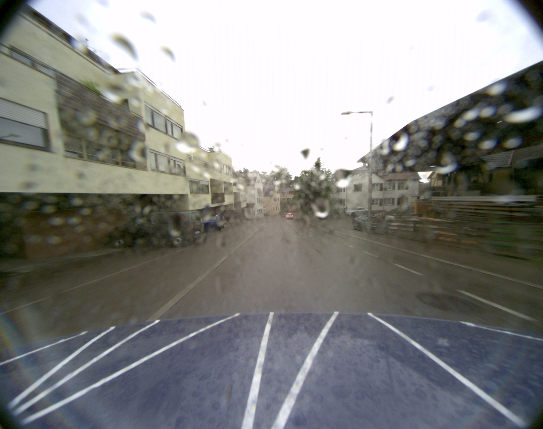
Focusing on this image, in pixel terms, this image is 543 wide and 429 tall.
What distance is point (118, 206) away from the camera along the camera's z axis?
1109 centimetres

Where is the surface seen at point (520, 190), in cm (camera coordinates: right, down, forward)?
(2553, -271, 1962)

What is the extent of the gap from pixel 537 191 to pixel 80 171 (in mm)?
34297

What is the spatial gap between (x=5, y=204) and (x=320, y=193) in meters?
40.9

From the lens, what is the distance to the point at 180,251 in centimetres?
905

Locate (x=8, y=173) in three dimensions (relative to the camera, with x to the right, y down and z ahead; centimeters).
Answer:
(-759, -122, 547)

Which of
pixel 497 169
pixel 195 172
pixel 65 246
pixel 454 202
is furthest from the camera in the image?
pixel 497 169

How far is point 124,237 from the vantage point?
953 centimetres

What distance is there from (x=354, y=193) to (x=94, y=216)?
3326 cm

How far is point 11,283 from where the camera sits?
539cm

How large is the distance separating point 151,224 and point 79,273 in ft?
12.3

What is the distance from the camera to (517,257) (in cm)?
568

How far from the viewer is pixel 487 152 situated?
14897mm

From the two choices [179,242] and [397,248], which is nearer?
[397,248]

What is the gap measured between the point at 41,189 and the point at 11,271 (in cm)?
297

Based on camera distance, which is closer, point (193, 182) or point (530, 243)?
point (530, 243)

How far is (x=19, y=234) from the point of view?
697cm

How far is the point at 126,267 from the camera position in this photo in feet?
21.5

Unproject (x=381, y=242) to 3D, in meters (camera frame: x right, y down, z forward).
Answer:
(6.00, 1.40, 10.54)

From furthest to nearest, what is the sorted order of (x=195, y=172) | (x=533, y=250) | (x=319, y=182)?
(x=319, y=182) > (x=195, y=172) > (x=533, y=250)

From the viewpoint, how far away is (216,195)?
2121cm

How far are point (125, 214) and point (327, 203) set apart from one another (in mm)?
28351

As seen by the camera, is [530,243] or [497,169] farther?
[497,169]
